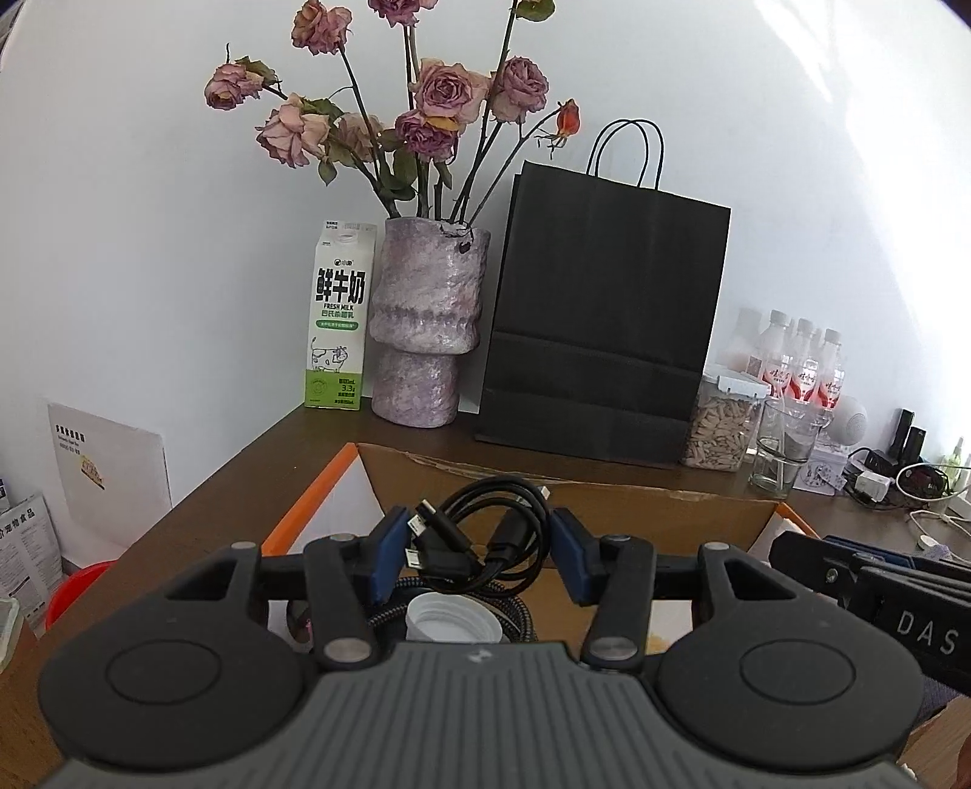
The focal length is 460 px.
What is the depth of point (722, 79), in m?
0.47
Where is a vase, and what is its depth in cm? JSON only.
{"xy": [426, 297], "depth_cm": 48.0}
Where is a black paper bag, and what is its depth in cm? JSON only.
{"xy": [612, 272], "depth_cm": 48.1}
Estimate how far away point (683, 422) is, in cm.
51.1
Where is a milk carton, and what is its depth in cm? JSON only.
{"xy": [345, 247], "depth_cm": 49.8}
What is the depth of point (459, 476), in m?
0.30
